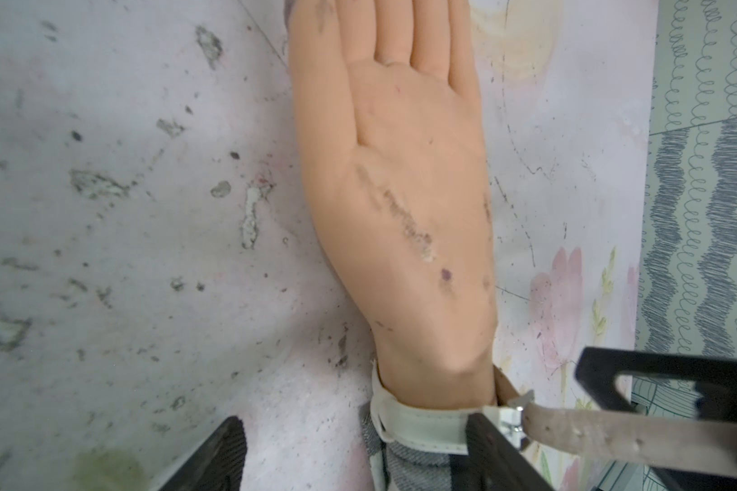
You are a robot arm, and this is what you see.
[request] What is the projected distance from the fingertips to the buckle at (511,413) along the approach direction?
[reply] 0.9 cm
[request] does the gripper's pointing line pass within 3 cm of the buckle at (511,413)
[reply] No
